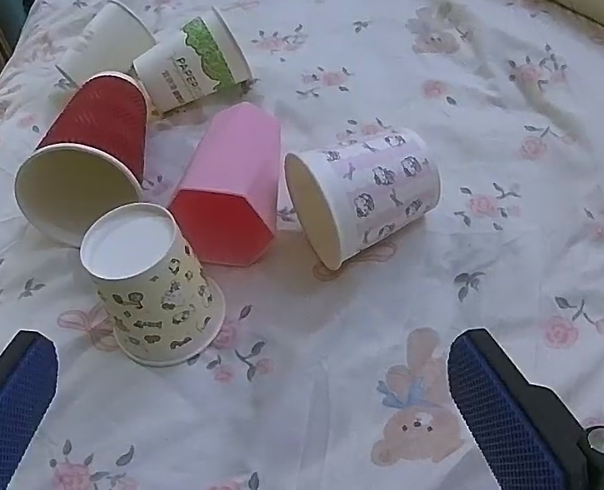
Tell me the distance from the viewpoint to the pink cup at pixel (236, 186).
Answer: Close to 0.280 m.
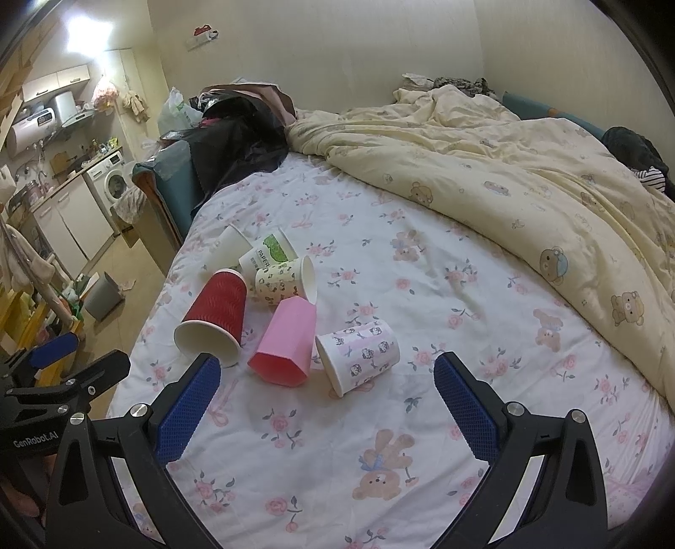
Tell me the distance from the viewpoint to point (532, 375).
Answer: Close to 0.220 m.
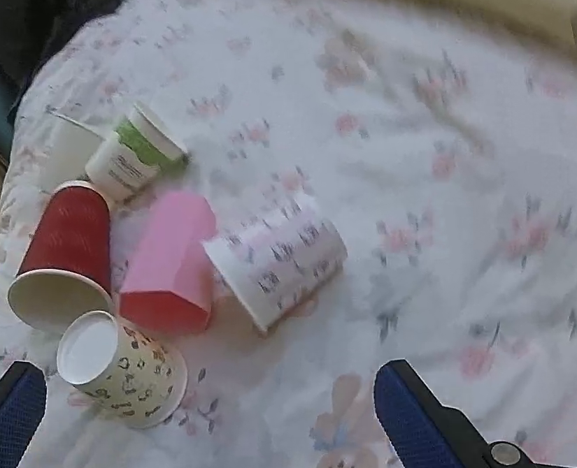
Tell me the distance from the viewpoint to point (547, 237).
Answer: Close to 0.247 m.
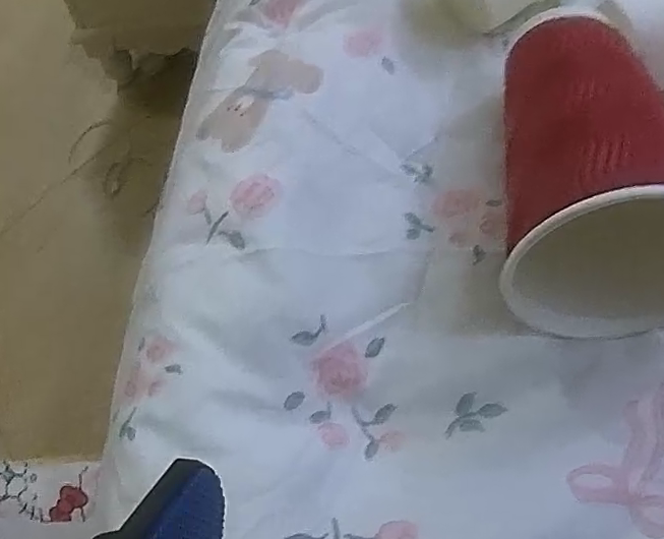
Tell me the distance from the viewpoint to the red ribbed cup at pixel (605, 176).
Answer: Close to 0.175 m.
